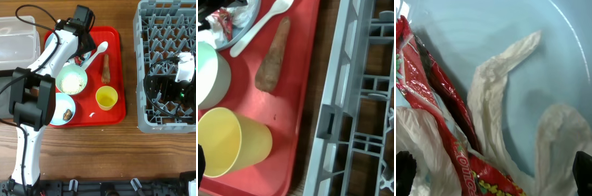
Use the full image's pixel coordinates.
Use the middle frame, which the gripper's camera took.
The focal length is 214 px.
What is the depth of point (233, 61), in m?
0.378
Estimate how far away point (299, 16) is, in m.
0.347
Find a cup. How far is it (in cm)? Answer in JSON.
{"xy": [229, 140], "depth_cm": 29.4}
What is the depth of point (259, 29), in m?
0.367
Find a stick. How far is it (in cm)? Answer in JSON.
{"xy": [273, 64], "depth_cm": 31.1}
